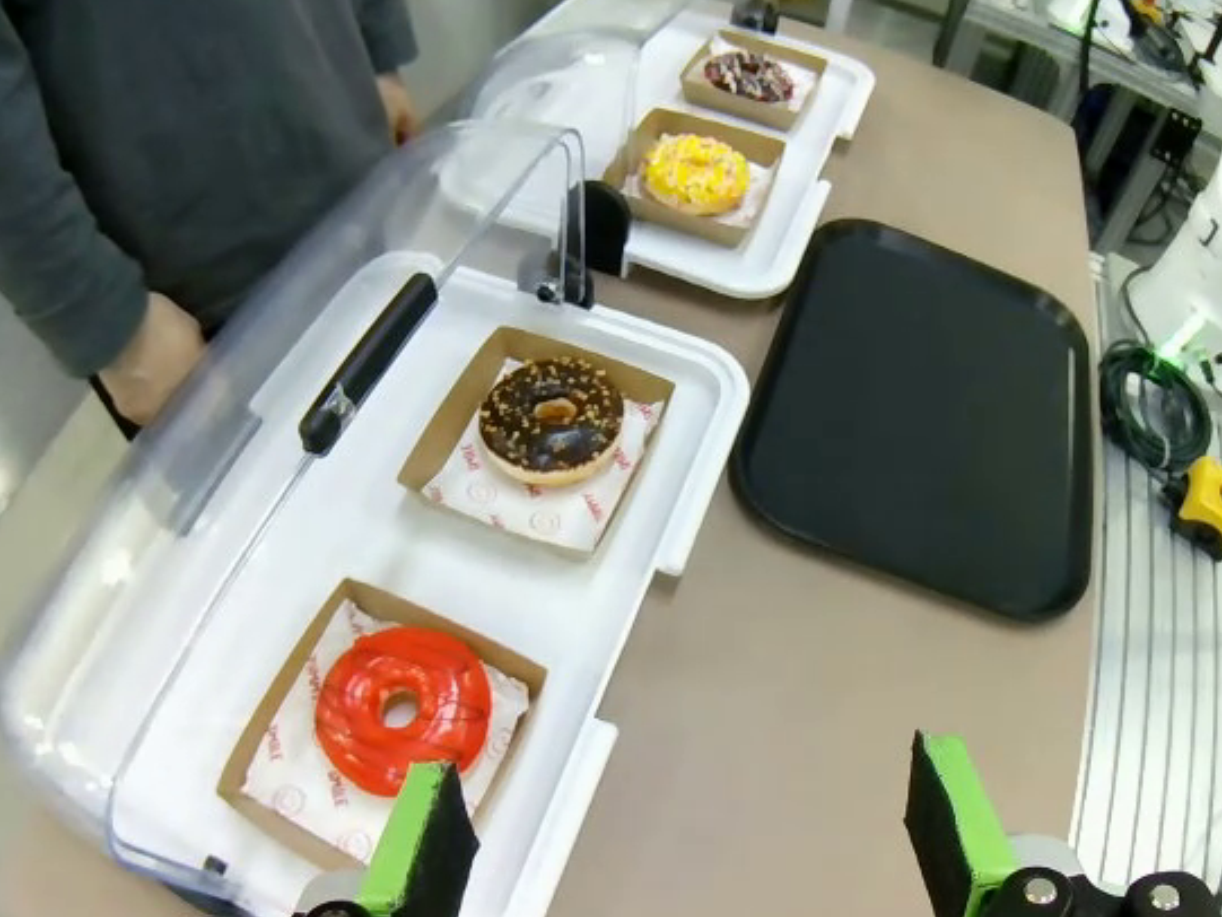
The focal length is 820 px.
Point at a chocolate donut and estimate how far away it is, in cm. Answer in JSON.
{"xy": [554, 414], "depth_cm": 51.5}
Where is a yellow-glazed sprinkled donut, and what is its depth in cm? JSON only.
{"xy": [694, 172], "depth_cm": 65.4}
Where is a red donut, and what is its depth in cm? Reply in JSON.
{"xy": [423, 667], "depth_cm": 41.4}
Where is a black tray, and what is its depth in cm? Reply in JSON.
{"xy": [915, 441], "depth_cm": 57.3}
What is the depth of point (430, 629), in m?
0.438
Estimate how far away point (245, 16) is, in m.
0.447
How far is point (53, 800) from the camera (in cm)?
24.8
